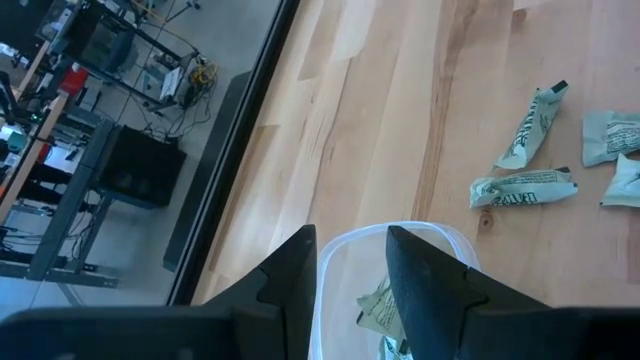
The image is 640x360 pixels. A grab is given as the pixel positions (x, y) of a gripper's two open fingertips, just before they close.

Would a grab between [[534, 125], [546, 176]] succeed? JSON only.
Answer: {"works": false, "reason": "too_narrow"}

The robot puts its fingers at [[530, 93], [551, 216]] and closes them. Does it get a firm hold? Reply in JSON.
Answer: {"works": true}

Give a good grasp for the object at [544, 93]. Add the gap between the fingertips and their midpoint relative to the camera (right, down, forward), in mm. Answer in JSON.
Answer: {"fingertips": [[480, 157], [572, 146]], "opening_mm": 46, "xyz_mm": [115, -18, 185]}

